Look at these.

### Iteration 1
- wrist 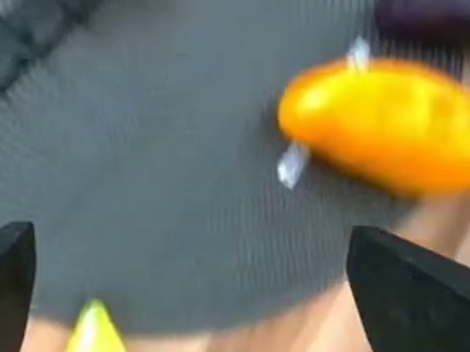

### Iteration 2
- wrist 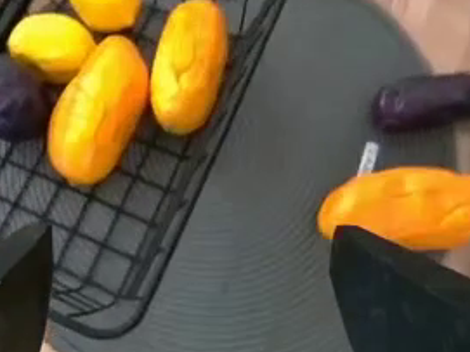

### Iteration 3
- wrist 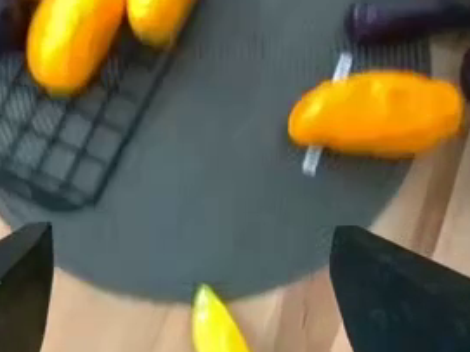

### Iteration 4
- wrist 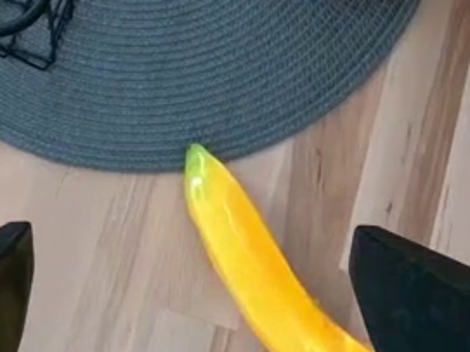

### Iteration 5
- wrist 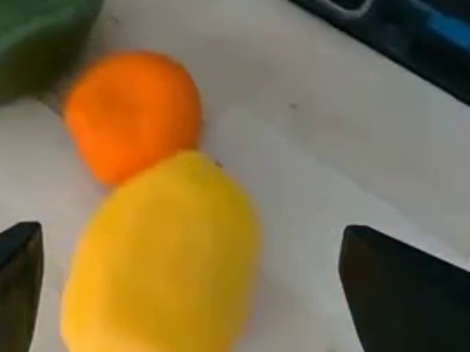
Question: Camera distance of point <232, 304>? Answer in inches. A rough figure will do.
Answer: 5

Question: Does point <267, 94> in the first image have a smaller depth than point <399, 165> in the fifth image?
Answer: no

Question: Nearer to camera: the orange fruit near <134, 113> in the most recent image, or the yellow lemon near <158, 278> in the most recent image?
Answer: yellow lemon

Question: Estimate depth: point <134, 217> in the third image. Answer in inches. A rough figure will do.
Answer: 16

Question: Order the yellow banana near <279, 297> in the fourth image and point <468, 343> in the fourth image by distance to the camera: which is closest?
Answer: point <468, 343> in the fourth image

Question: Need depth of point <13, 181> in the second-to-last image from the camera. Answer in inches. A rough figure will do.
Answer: 12

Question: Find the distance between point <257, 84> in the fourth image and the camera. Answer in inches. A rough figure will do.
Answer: 13

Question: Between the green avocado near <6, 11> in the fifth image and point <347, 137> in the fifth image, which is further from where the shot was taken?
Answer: point <347, 137> in the fifth image

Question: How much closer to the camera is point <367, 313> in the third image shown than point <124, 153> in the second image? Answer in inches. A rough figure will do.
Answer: 13

